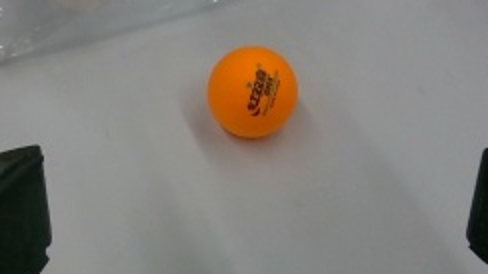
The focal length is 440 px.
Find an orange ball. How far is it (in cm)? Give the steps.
Pixel: (253, 85)
Edges: (253, 47), (253, 137)
Span in pixels = 137 - 47 = 90 px
Real span ≈ 3.8 cm
Distance from the camera = focal length × real span / span in pixels = 440 × 3.8 / 90 = 18.6 cm
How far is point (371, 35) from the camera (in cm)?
24.1
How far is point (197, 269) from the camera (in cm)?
17.1
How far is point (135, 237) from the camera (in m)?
0.176
